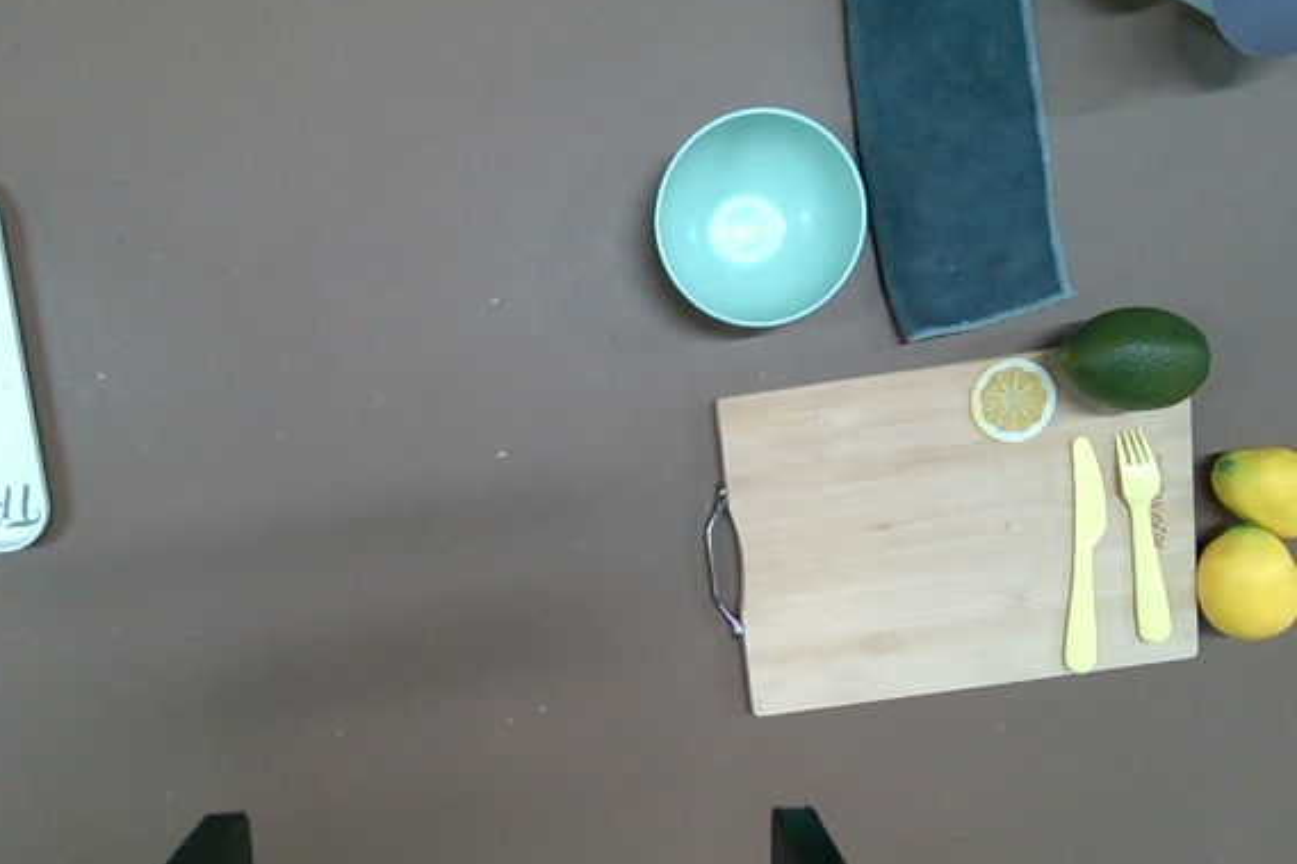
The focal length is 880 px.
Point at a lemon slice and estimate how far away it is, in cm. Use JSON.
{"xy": [1015, 397], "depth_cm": 61.2}
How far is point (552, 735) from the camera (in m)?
0.672
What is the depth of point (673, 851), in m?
0.687
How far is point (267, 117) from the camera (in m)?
0.597
